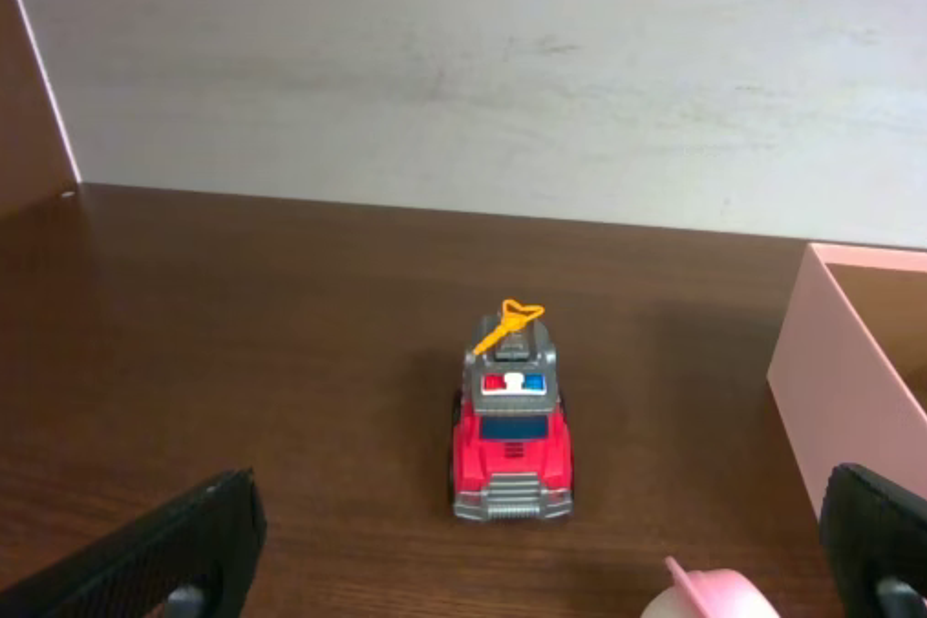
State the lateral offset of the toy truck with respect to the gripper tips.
17 mm to the left.
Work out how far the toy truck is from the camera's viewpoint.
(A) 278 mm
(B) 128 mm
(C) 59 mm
A
